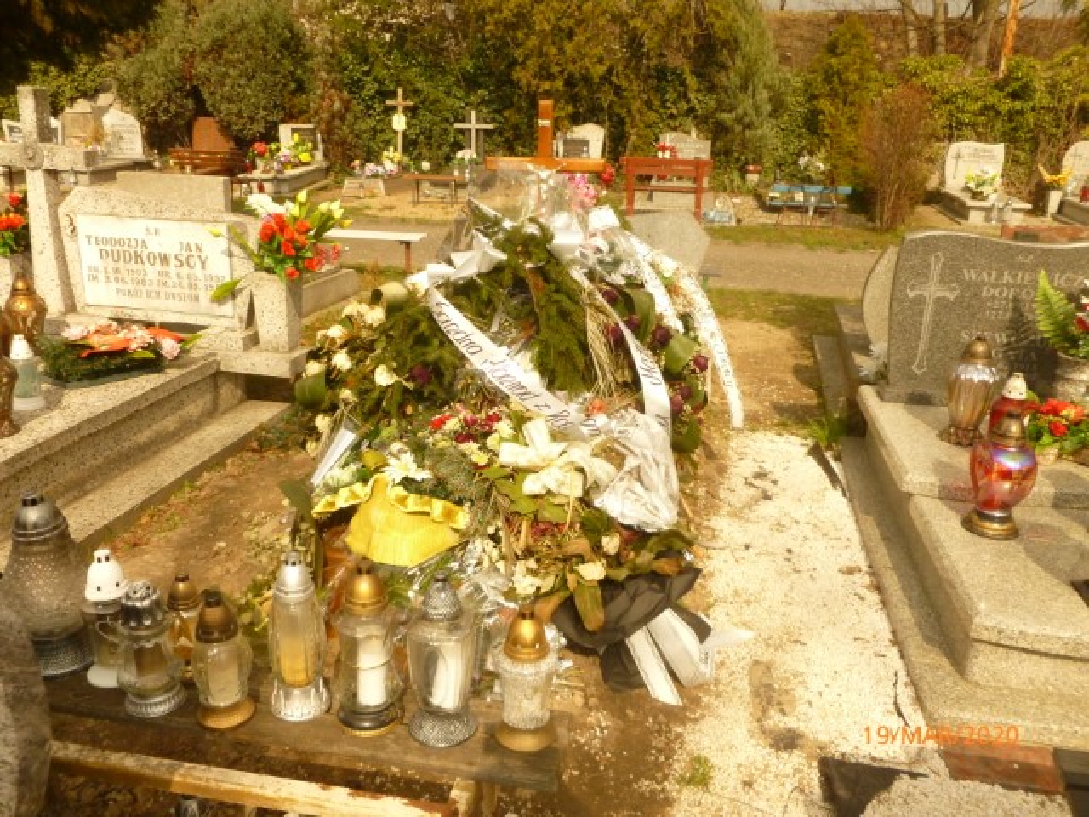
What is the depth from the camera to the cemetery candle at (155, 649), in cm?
150.5
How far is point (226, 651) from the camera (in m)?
1.426
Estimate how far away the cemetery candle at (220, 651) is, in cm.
147.8
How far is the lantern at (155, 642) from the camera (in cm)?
150.5
